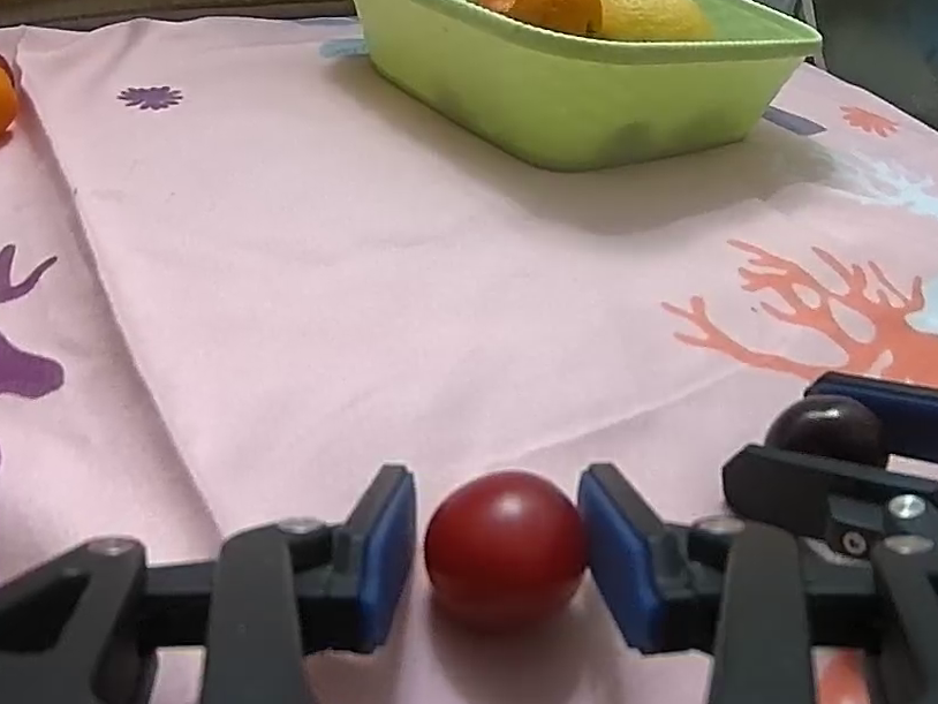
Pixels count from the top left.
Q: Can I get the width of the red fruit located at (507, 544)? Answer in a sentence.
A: To fit around the red fruit located at (507, 544), the fingers should spread 0.026 m.
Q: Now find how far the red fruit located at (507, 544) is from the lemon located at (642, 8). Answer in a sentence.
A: The lemon located at (642, 8) and the red fruit located at (507, 544) sit about 0.241 m from each other.
